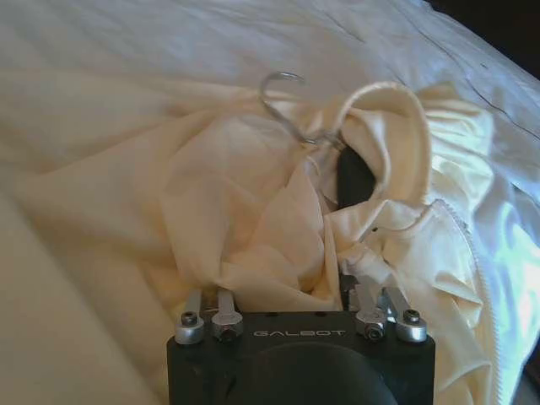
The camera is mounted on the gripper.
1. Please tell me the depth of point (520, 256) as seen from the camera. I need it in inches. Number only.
16.1
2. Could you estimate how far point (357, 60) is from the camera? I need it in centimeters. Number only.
59.4
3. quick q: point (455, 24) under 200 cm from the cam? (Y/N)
Y.
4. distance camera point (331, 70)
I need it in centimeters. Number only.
51.0
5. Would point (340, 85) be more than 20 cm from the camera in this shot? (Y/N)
Y.
